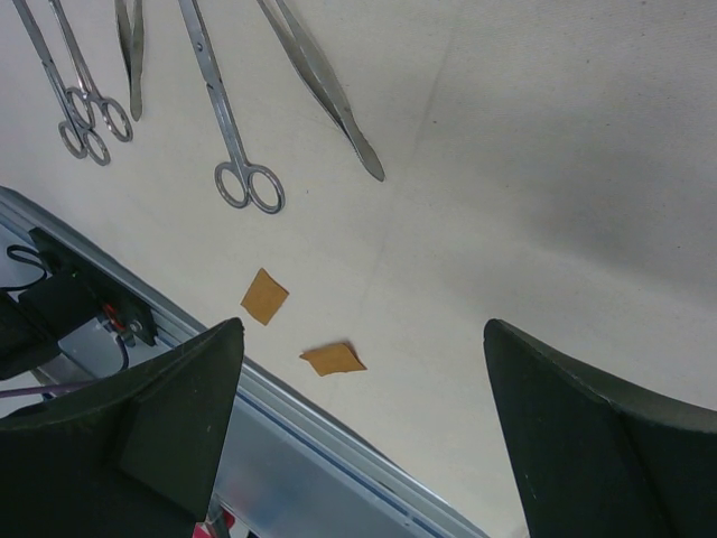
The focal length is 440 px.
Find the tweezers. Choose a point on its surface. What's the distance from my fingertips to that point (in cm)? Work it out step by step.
Where the fingertips would meet: pixel (363, 328), depth ≈ 14.9 cm
Tweezers: pixel (305, 55), depth ≈ 17.6 cm
Forward = object depth − fingertip depth = 17.6 − 14.9 = 2.7 cm
Right of the fingertips ≈ -2.4 cm
Down from the fingertips ≈ -10.7 cm
Straight-line distance = √(forward² + right² + down²) = √(2.7² + (-2.4)² + (-10.7)²) = 11.3 cm
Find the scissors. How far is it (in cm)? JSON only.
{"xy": [238, 165], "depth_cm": 24.4}
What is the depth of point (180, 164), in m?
0.28
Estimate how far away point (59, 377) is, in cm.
83.8
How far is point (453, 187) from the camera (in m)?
0.18
